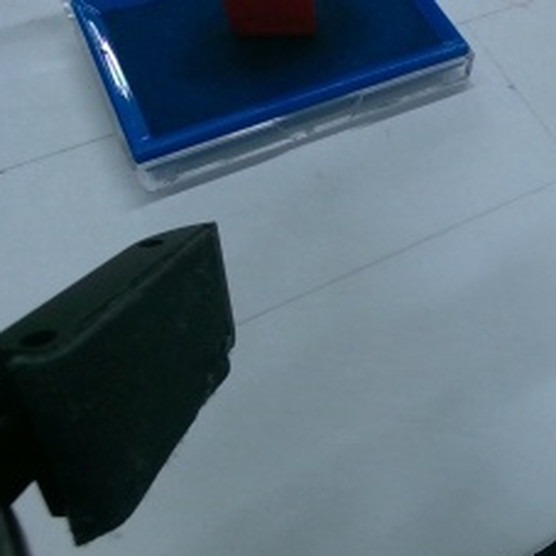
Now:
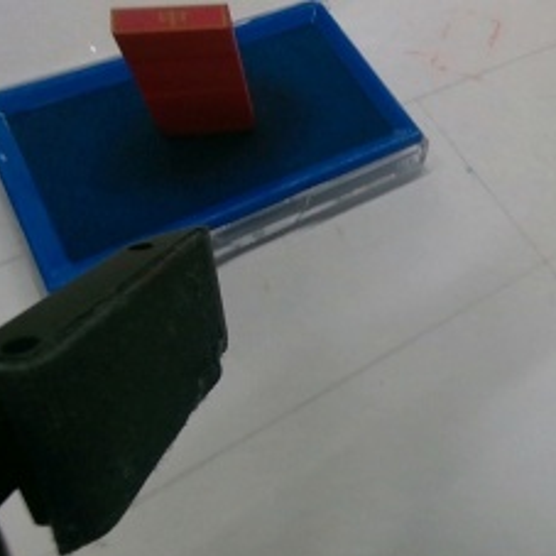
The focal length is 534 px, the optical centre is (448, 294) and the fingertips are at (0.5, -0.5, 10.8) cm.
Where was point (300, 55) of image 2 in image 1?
out of view
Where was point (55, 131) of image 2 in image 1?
[142, 27]
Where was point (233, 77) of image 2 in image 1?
out of view
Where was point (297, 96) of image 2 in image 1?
[354, 9]
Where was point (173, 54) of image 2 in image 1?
out of view
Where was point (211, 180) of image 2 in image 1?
[274, 76]
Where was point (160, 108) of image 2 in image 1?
[234, 7]
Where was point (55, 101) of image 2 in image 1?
[142, 3]
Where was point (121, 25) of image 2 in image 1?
out of view
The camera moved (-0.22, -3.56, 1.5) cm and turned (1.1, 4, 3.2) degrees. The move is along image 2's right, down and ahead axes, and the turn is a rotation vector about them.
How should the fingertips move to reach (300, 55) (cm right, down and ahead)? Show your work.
In image 1: out of view, so can't triangulate
Depth ≈ 21.3 cm
Right of the camera = (x - centre x) × depth / focal length = (300 - 448) × 21.3 / 534 = -5.9 cm
Down from the camera = (y - centre y) × depth / focal length = (55 - 294) × 21.3 / 534 = -9.5 cm
Offset = (right, down, depth) - fingertips = (-5.9, -9.5, 21.3) - (0.5, -0.5, 10.8) = (-6.4, -9.0, 10.5) cm
Between the fingers? no
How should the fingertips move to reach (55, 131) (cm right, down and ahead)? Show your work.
In image 1: (142, 27)
Lens distortion: small
With the camera's turn undone = (142, 27) rotated by (-1.1, -4, -3.2) degrees = (79, 47)
Disparity in y = 47 - 131 = -84 px
Pixels from centre = 47 - 294 = -247 px
Depth = (focal length × move down - pixels from centre × move ahead) / disparity = (534 × (-3.56) - (-247) × 1.5) / (-84) = (-1901.04 - (-370.5)) / (-84) = -1530.54 / (-84) = 18.2 cm
Right of the camera ≈ -13.6 cm
Down from the camera ≈ -5.6 cm
Offset = (right, down, depth) - fingertips = (-13.6, -5.6, 18.2) - (0.5, -0.5, 10.8) = (-14.1, -5.1, 7.4) cm
Between the fingers? no
